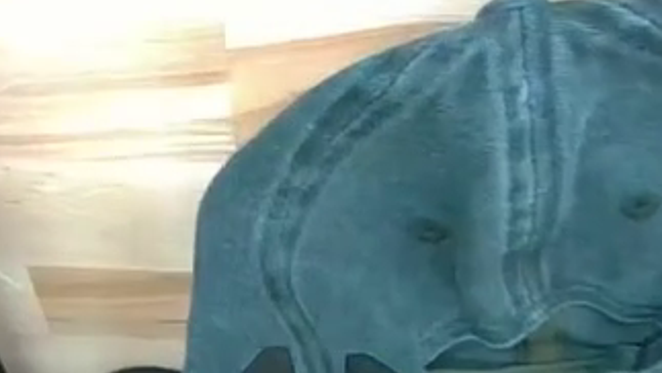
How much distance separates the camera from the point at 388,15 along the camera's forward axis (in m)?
0.185

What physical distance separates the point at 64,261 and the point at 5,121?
5.9 cm

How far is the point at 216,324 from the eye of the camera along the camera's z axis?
0.550 feet

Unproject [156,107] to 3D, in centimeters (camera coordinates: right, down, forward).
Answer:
(-5.3, -2.4, 20.1)

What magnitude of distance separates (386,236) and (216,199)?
4.7 cm

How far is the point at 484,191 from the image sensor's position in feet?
0.582

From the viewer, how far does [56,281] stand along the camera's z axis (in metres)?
0.243

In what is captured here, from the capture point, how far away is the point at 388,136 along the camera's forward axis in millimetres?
171

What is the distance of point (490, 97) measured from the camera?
0.541 feet

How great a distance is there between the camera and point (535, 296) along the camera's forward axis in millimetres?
193

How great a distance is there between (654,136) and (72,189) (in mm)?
173

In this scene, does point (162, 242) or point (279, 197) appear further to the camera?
point (162, 242)

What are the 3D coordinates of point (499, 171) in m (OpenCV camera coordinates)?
(0.042, -0.003, 0.174)

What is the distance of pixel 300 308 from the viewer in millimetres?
172

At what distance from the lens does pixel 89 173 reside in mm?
214

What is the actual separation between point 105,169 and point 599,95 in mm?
145

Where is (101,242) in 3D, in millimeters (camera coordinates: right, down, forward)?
(-83, 20, 231)

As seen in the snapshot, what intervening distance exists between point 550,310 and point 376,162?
70mm

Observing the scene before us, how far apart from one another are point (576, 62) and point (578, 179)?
0.031m
